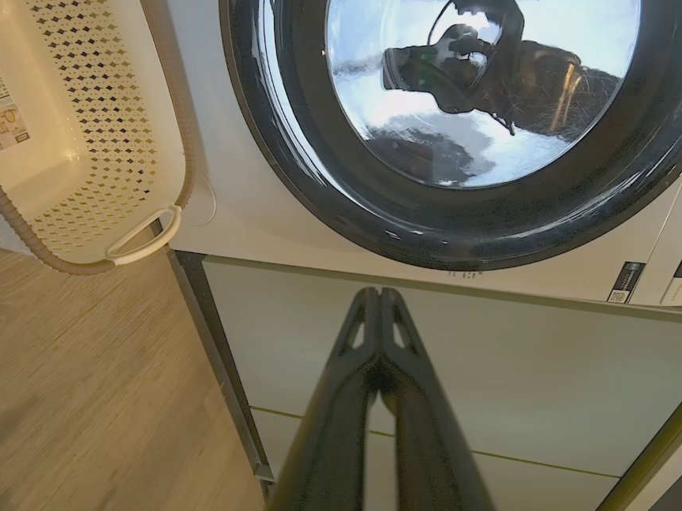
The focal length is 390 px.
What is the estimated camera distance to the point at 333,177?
45.7 centimetres

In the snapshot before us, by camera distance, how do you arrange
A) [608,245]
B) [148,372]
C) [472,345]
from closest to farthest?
1. [608,245]
2. [472,345]
3. [148,372]

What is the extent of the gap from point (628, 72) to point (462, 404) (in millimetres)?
572

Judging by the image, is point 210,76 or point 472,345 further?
point 472,345

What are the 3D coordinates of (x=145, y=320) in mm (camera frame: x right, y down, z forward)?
(-322, 109, 674)

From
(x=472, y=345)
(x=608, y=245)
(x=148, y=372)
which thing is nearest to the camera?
(x=608, y=245)

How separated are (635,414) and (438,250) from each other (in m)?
0.451

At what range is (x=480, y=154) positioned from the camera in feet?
1.395

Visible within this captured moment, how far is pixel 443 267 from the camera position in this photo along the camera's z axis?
0.468 m

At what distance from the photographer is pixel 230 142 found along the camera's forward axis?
1.683ft

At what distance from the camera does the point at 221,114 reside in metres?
0.496

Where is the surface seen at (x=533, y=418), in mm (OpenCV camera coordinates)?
(337, 288, 648)

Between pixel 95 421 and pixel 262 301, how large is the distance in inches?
11.54

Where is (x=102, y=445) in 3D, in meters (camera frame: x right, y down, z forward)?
(-0.361, 0.290, 0.615)

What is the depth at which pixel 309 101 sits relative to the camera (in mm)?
431

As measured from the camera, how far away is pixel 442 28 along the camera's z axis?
0.377 meters

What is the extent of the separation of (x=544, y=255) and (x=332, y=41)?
1.103ft

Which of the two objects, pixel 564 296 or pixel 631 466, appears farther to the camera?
pixel 631 466

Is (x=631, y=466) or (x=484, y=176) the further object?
(x=631, y=466)

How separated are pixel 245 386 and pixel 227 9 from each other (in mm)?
716

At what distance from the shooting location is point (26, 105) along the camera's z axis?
449 millimetres

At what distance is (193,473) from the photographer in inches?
34.02

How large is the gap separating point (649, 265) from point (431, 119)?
0.315 metres
